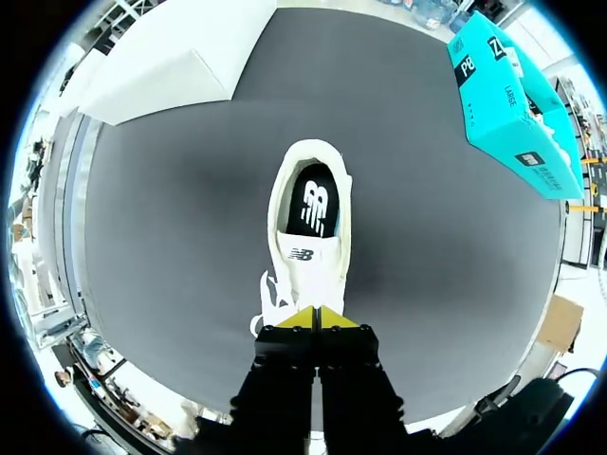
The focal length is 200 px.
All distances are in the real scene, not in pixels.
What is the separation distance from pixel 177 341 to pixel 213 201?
0.29 metres

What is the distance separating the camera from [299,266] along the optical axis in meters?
0.17

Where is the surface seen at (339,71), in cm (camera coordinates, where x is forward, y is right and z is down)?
(24.0, 3.4, -25.9)

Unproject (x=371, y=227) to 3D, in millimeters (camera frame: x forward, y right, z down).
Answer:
(263, 72, -9)

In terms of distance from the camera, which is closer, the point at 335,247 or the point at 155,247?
the point at 335,247

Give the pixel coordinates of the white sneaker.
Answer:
(311,232)

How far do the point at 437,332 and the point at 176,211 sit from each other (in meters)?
0.49

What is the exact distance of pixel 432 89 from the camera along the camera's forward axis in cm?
24.3

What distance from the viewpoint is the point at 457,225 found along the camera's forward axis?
26.5cm

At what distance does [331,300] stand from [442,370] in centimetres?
37.3

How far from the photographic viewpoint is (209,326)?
10.78 inches

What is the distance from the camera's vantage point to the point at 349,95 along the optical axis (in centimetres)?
24.5

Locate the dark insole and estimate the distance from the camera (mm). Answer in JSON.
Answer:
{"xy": [313, 202], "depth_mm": 220}

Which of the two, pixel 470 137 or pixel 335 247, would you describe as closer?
pixel 335 247

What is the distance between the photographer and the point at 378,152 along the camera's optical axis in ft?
0.83

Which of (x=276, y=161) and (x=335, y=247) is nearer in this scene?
(x=335, y=247)

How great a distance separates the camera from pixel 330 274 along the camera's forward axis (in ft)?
0.55

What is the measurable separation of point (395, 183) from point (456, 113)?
20.7cm

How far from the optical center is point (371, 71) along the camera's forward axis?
0.789 feet
